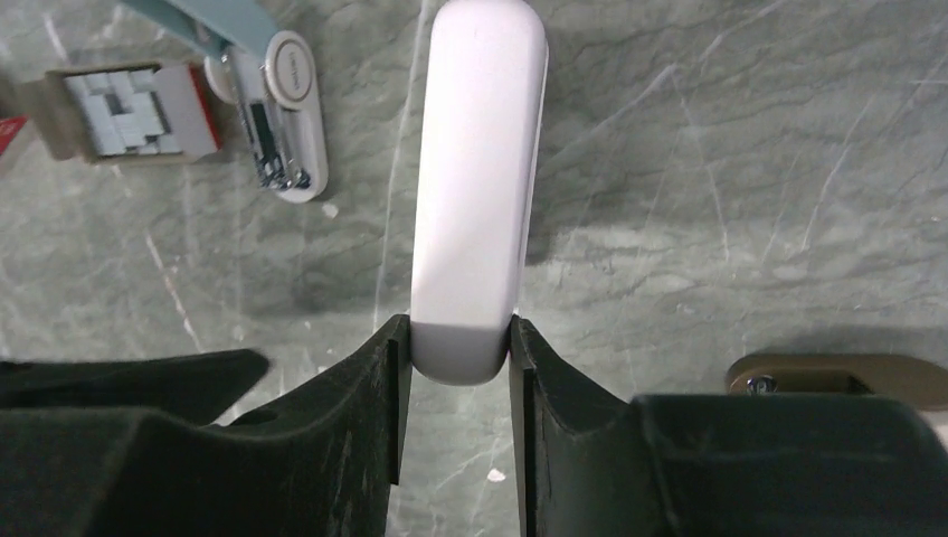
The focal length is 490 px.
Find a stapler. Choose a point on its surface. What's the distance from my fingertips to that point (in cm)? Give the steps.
Where the fingertips would meet: at (464, 327), depth ≈ 14.9 cm
Stapler: at (258, 55), depth ≈ 15.9 cm
Ahead = object depth - fingertip depth = 15.9 - 14.9 = 1.0 cm
Right of the fingertips ≈ -6.8 cm
Down from the fingertips ≈ -8.8 cm
Straight-line distance = √(ahead² + right² + down²) = √(1.0² + (-6.8)² + (-8.8)²) = 11.2 cm
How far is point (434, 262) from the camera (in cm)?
13.0
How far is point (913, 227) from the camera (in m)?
0.15
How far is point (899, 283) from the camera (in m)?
0.16
